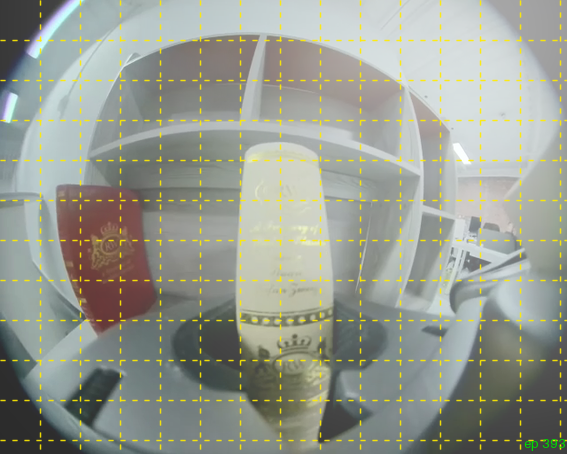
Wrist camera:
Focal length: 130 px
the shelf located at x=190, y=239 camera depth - 261 mm
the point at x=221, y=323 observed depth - 53 mm
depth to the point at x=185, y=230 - 255 mm
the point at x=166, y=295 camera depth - 259 mm
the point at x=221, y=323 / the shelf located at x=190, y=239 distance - 272 mm
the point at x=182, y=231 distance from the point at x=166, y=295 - 187 mm
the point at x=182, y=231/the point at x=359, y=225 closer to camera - the point at x=182, y=231
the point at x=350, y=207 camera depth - 303 mm
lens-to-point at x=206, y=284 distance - 281 mm
